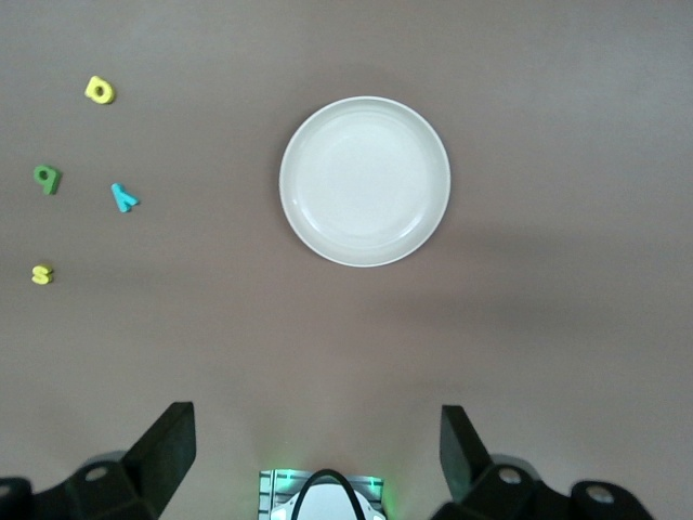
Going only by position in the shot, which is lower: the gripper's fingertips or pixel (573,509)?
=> Pixel (573,509).
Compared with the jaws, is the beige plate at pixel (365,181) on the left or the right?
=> Right.
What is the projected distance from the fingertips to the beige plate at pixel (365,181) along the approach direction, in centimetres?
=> 35.8 centimetres.
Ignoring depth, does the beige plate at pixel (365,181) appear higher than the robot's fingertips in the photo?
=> Yes.
